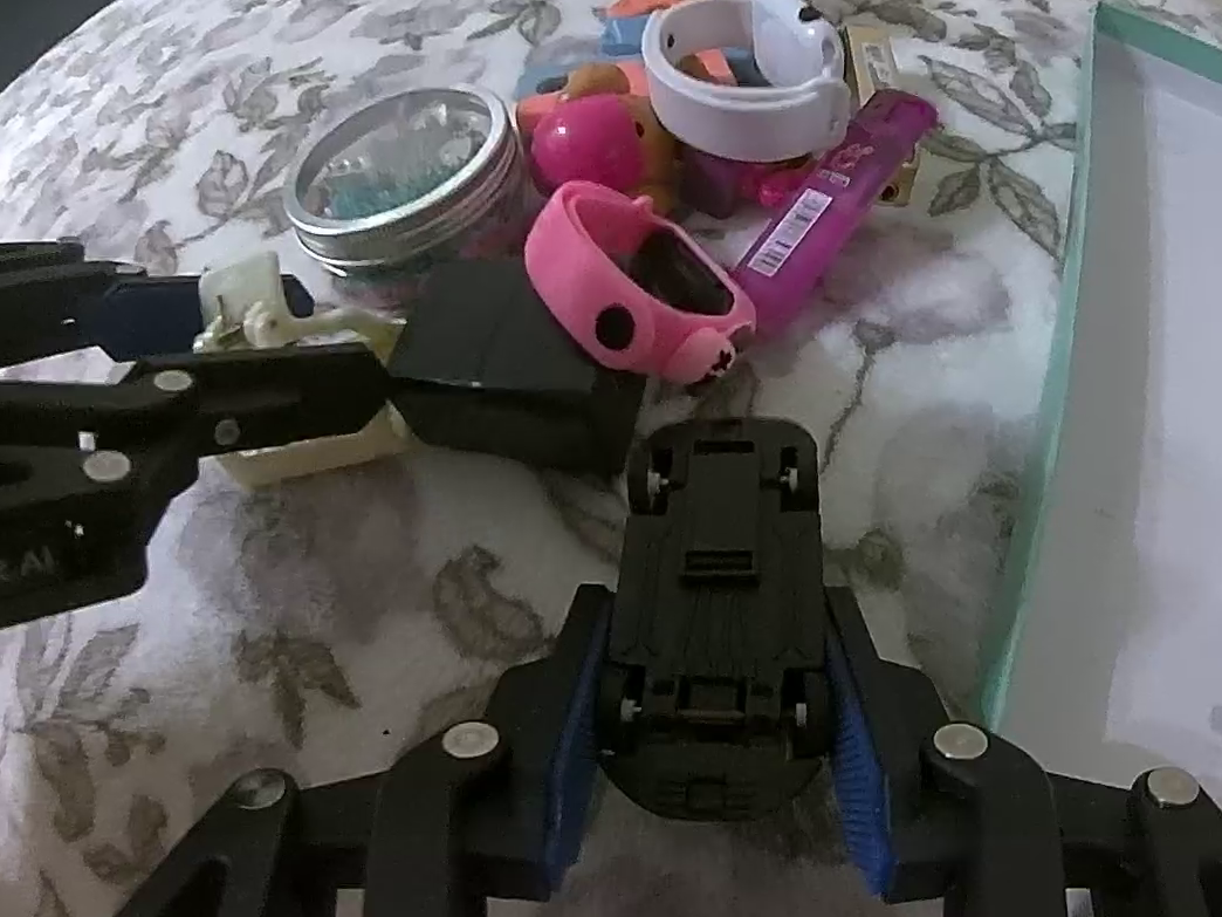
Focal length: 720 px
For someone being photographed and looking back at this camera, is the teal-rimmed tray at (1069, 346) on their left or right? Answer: left
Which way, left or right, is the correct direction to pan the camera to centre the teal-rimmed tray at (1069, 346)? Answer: right
